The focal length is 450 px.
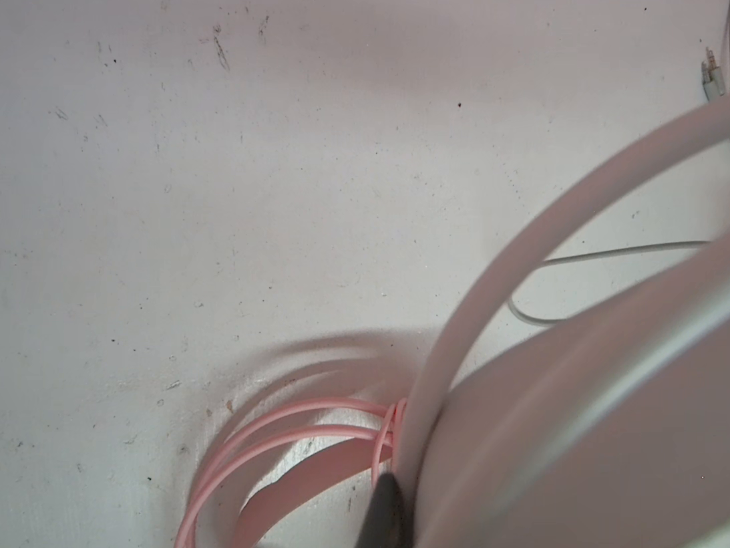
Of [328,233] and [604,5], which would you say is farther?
[604,5]

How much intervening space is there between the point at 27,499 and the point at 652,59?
506 mm

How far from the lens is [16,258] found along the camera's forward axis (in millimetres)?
255

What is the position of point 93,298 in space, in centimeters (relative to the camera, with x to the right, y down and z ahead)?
(-14.9, 1.2, 26.7)

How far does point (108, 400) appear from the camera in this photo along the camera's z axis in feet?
0.914

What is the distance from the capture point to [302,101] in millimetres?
275

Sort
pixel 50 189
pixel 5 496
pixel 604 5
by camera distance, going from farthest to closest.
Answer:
pixel 604 5, pixel 5 496, pixel 50 189

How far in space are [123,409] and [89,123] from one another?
0.152 m

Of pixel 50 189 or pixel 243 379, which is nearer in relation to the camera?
pixel 50 189

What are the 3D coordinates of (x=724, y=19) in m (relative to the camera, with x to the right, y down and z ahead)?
(0.310, -0.204, 0.345)

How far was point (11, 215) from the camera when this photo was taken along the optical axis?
0.823 ft

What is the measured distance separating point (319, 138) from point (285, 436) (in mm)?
169

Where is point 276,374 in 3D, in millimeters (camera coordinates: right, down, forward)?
(-55, 60, 300)

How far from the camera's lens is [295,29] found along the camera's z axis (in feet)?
0.876

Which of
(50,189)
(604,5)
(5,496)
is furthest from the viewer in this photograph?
(604,5)

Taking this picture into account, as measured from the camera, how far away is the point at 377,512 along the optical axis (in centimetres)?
8.3

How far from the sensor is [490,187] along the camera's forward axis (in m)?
0.315

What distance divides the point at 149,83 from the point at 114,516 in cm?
23.7

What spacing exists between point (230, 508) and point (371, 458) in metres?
0.106

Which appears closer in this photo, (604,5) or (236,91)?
(236,91)

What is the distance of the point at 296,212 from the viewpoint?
285 millimetres

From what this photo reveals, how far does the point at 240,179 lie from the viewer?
274 millimetres

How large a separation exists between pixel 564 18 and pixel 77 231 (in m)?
0.341
